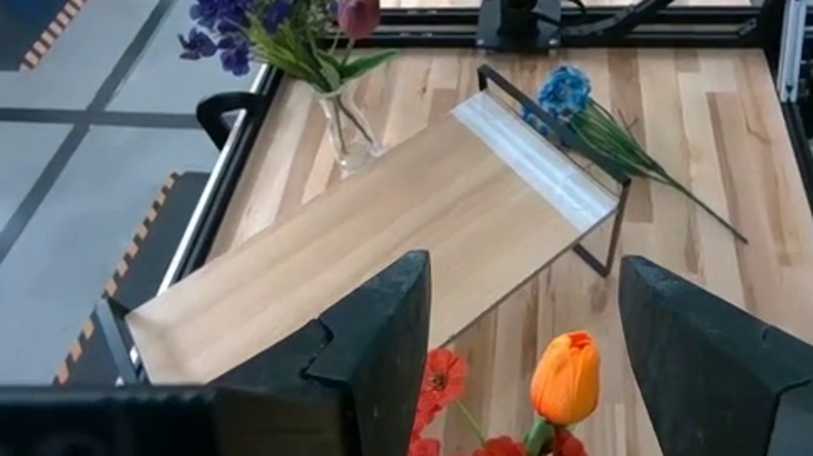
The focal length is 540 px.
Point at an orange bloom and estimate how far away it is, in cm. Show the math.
Pixel: (565, 391)
Edges: (565, 334), (565, 425)
Size in pixels = 425 - 334 = 91 px
Real size: about 4.2 cm
Depth = focal length * real size / size in pixels = 540 * 4.2 / 91 = 24.9 cm
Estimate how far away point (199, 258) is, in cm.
65.4
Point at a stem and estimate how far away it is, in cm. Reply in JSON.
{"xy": [468, 423], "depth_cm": 53.2}
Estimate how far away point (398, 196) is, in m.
0.512
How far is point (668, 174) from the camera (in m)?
0.674
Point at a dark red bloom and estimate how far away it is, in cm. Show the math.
Pixel: (359, 2)
Edges: (338, 3), (378, 21)
Size in pixels = sqrt((378 - 338)^2 + (21 - 3)^2) = 44 px
Real size: about 3.4 cm
Depth = focal length * real size / size in pixels = 540 * 3.4 / 44 = 41.7 cm
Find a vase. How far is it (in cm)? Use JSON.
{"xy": [353, 139], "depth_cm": 74.9}
